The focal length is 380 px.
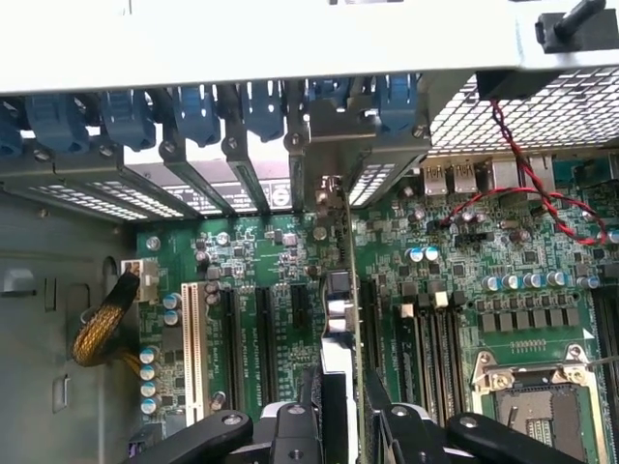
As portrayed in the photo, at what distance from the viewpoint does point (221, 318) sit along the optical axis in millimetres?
222

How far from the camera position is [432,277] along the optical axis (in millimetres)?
230

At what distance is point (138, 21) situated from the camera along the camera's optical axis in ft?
0.270

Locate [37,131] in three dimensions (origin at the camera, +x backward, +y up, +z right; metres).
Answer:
(-0.108, 0.030, -0.078)

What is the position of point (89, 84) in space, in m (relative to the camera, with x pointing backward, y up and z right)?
(-0.082, 0.033, -0.048)

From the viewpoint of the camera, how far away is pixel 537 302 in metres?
0.230

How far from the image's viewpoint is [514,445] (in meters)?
0.089

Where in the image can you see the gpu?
(338,304)

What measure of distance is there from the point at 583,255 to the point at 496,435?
19.1cm

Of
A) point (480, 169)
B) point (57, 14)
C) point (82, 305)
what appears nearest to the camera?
point (57, 14)

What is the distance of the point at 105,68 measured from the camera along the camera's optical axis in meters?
0.082

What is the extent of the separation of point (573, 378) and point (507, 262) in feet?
0.248

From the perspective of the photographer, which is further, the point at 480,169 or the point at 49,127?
the point at 480,169

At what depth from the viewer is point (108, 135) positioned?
12.0 cm

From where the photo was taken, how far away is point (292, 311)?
0.725 feet

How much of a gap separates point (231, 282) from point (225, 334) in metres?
0.030

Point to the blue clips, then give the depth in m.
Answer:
(198, 106), 0.109 m

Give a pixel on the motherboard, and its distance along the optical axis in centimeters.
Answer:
(456,261), 23.1 centimeters

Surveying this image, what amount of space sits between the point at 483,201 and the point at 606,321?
4.11 inches

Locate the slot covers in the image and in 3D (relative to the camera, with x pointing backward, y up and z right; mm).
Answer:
[242, 168], at (-135, 24, -23)

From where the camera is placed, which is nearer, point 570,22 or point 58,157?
point 570,22
